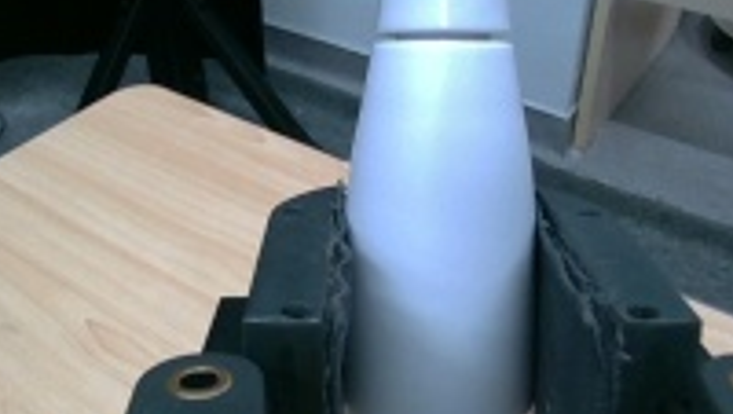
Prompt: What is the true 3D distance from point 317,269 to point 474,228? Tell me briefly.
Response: ~1.9 centimeters

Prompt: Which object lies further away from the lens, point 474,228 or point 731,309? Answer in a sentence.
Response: The more distant is point 731,309.

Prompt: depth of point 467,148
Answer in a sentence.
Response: The depth is 8.9 centimeters.

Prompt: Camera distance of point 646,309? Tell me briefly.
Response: Maybe 7.5 centimeters.

